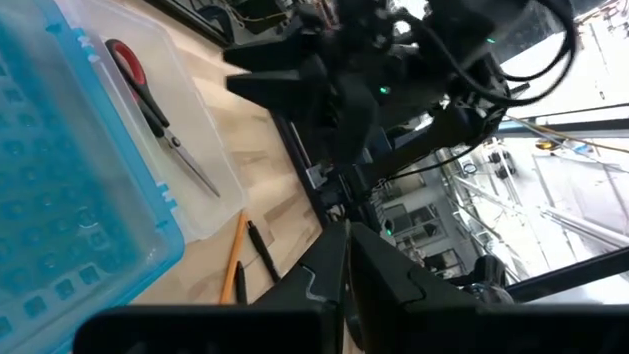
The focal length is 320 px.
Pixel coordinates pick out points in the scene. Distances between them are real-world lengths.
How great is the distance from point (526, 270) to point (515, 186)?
1.04m

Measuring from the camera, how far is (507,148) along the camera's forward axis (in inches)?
165.86

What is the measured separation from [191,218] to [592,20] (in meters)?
3.90

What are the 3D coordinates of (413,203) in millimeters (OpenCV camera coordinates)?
(1233, 330, 4010)

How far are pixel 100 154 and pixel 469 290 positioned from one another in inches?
25.25

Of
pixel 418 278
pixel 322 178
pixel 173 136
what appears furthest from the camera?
pixel 322 178

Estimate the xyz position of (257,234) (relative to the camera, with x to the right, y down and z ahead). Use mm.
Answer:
(-74, 75, 425)

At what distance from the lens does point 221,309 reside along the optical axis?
0.115 ft

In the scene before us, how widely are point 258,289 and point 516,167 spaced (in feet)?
15.21

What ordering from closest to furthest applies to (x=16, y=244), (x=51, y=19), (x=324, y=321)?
(x=324, y=321)
(x=16, y=244)
(x=51, y=19)

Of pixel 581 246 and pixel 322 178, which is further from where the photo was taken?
pixel 581 246

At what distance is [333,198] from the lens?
825 mm

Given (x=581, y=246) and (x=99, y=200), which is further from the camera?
(x=581, y=246)

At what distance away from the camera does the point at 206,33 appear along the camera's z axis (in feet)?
1.83

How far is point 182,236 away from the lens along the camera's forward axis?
0.26m

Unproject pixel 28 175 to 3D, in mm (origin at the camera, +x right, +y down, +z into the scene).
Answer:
(-165, -1, 187)

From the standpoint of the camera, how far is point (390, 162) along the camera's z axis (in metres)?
0.68

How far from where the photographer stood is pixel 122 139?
0.829 feet

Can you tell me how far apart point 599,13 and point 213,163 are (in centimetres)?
379.8

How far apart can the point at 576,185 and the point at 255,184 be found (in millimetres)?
4338

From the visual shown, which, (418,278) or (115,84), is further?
(115,84)

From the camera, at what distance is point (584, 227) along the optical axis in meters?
3.50

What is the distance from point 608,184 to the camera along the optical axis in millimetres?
3233
